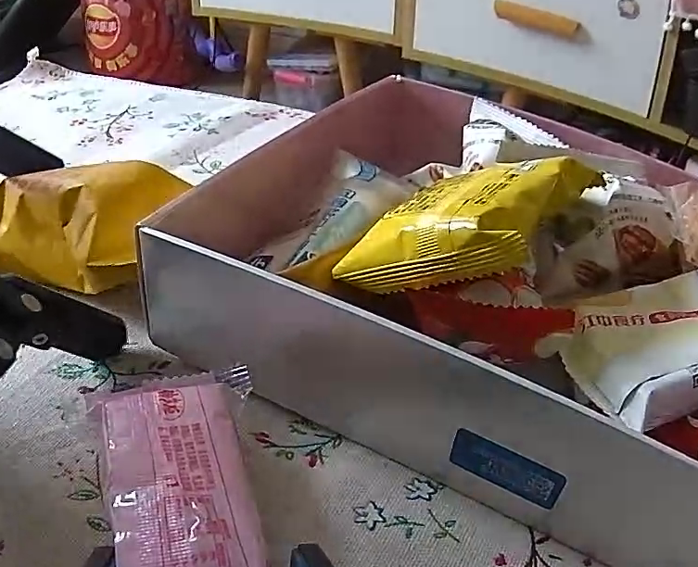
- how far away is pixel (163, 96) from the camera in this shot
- It's about 17.2 inches away.
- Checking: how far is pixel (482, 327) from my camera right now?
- About 7.7 inches from the camera.
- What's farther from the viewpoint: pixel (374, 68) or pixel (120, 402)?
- The farther one is pixel (374, 68).
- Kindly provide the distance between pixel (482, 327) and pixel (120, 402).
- The distance is about 4.0 inches.
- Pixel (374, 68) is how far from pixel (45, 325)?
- Straight line: 40.6 inches.
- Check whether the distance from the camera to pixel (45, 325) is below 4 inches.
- No
